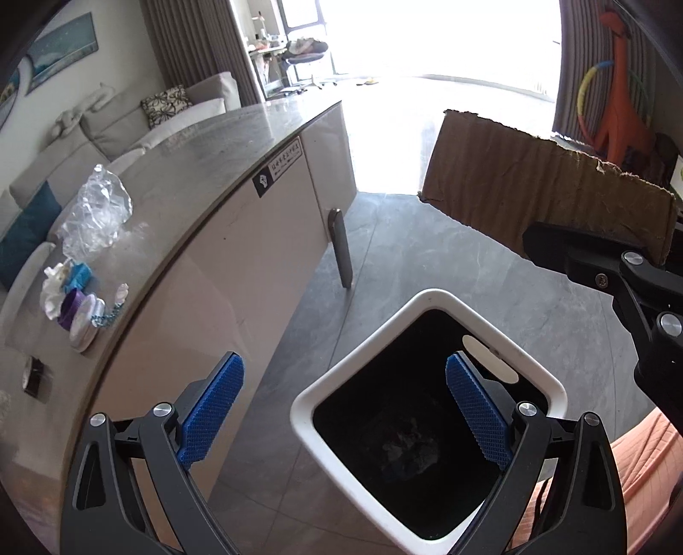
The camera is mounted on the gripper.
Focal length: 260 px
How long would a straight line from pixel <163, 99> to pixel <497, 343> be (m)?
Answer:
About 2.397 metres.
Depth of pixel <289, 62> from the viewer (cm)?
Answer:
Depth: 226.0 centimetres.
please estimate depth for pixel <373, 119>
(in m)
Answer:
Roughly 1.481 metres.
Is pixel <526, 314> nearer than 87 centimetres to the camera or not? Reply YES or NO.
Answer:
YES.
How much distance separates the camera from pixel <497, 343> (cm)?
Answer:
Close to 21.2 centimetres.
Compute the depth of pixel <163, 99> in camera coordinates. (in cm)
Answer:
128.5 centimetres from the camera.
